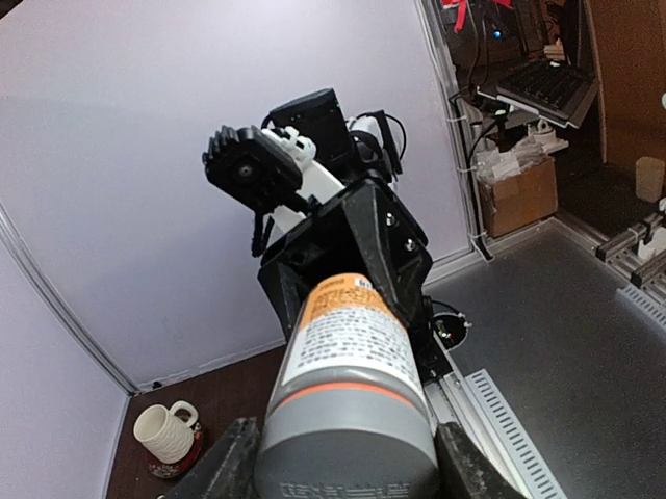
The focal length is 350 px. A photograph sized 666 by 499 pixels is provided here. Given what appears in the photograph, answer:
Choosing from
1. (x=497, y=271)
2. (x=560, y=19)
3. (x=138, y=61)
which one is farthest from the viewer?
(x=560, y=19)

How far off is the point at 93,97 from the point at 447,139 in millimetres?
732

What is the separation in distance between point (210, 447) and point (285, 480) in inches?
25.48

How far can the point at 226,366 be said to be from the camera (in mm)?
781

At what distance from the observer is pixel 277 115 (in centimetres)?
25.3

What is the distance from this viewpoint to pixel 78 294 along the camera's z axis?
69.6 cm

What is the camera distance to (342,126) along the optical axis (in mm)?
261

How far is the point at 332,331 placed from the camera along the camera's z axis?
0.376 ft

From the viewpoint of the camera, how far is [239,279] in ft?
2.491

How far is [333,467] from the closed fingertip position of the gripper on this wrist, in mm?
17

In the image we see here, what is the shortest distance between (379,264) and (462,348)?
0.510 meters

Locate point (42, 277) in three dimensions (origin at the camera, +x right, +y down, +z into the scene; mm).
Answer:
(-737, 42, 643)

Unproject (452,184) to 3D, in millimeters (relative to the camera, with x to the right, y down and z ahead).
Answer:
(244, -168, 741)

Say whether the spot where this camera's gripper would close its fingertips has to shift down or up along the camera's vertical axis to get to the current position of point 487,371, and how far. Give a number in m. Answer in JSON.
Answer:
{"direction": "down", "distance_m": 0.137}

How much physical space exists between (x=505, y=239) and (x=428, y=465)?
2.703ft

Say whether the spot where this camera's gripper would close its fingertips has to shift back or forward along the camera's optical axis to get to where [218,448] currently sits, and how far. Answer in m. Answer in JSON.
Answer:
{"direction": "back", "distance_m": 0.017}

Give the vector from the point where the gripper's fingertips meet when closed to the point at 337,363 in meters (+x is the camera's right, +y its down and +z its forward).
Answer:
(-0.002, -0.024, 0.003)

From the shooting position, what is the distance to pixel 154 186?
0.626m

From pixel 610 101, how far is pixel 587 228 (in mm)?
2243

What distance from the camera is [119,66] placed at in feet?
1.633

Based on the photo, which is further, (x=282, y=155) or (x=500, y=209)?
(x=500, y=209)

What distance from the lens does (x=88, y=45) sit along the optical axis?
46.0 centimetres

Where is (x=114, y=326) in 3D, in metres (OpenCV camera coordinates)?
(-0.582, 0.171, 0.758)

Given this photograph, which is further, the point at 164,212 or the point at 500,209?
the point at 500,209

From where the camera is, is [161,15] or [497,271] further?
[497,271]

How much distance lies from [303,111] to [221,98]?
0.424 meters

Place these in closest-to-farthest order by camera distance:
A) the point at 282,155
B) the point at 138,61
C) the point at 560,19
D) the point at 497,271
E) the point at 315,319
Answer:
the point at 315,319
the point at 282,155
the point at 138,61
the point at 497,271
the point at 560,19
